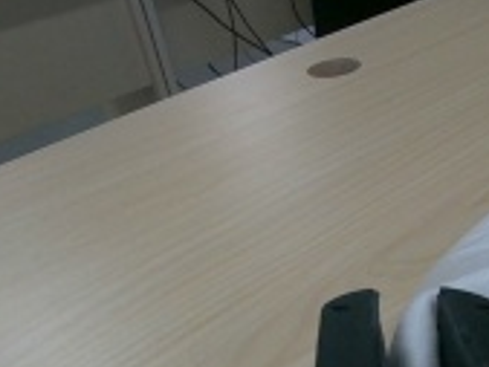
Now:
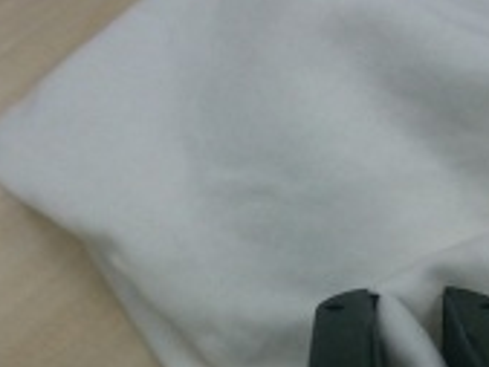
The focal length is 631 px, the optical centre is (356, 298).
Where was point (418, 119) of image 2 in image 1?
out of view
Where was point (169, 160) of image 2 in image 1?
out of view
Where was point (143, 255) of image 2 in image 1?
out of view
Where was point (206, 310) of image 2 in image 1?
out of view
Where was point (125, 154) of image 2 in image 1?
out of view
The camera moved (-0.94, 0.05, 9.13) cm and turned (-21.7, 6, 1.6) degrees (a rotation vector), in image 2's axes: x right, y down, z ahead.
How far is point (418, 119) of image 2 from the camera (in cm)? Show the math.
Match in image 1: out of view, so can't triangulate
Depth by eye ≈ 14.0 cm
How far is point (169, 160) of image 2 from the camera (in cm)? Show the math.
Match in image 1: out of view, so can't triangulate
Depth by eye ≈ 13.6 cm
